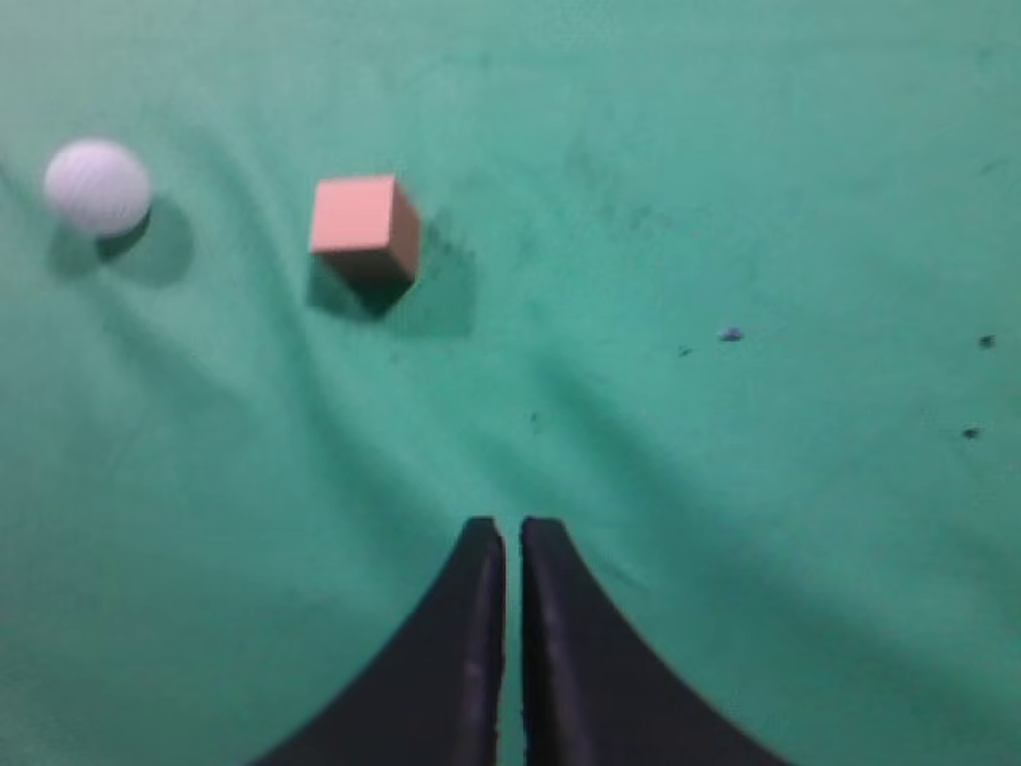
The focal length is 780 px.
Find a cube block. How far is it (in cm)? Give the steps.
Location: (367, 224)
Edge pixels: (311, 229), (419, 226)
Span in the image = sqrt((419 - 311)**2 + (229 - 226)**2) = 108 px
Physical span ~ 4.1 cm
Distance = focal length * physical span / span in the image = 780 * 4.1 / 108 = 29.6 cm
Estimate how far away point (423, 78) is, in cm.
33.8
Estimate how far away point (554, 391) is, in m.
0.276
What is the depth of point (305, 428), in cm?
29.4
